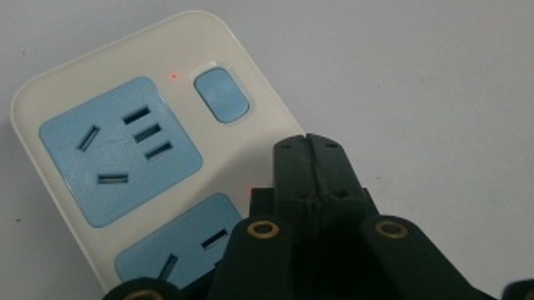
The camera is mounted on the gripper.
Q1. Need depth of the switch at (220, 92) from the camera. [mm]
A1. 120 mm.

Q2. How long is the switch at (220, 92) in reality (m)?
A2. 0.018 m.

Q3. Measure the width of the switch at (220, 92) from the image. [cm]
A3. 1.1 cm.

